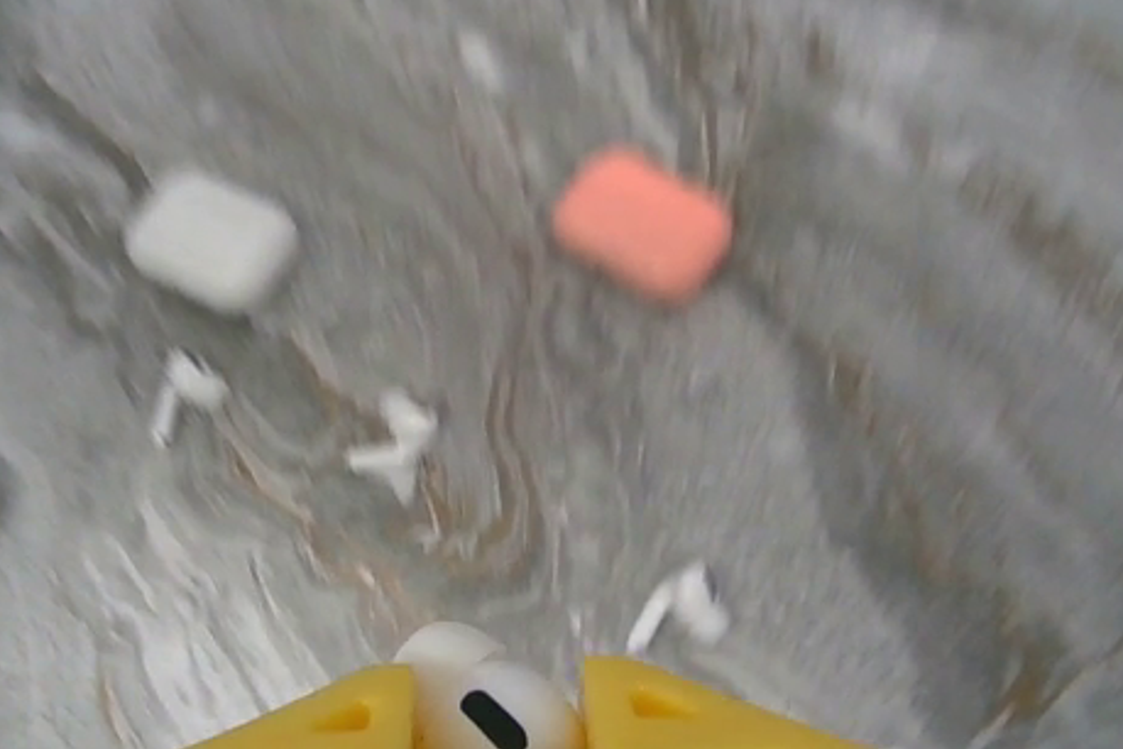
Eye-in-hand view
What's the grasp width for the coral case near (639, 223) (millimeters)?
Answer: 43
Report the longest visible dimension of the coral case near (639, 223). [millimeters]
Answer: 61
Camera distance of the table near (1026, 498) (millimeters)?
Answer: 294
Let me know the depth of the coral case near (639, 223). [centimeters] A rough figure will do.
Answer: 33
